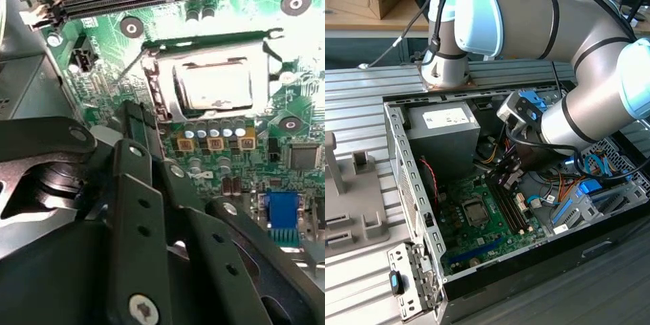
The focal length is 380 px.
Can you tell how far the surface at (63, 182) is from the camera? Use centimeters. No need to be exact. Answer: 11
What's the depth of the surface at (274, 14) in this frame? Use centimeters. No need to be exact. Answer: 18
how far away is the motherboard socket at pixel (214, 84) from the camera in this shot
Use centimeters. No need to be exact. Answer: 20
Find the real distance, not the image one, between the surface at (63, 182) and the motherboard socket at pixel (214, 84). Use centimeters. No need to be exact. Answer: 12
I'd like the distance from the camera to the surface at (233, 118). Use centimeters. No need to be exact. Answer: 23
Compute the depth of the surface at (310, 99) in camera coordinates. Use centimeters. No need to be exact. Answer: 21
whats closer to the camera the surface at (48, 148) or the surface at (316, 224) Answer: surface at (48, 148)
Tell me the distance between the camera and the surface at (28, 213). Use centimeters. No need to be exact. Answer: 10
